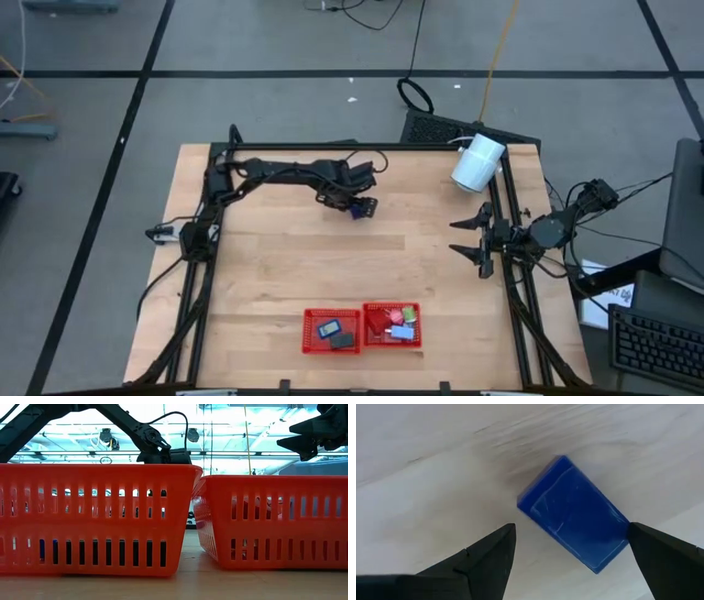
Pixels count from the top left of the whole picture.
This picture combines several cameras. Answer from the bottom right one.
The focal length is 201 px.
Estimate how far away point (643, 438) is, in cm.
10.6
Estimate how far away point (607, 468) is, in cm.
10.7
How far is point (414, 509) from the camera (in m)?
0.10
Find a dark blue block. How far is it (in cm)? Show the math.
Position in the image: (573, 520)
Opposite edges: (537, 477), (618, 554)
Apparent span = √((618 − 537)² + (554 − 477)²) = 112 px
Actual span ≈ 5.9 cm
Distance from the camera = focal length × actual span ÷ apparent span = 201 × 5.9 ÷ 112 = 10.6 cm
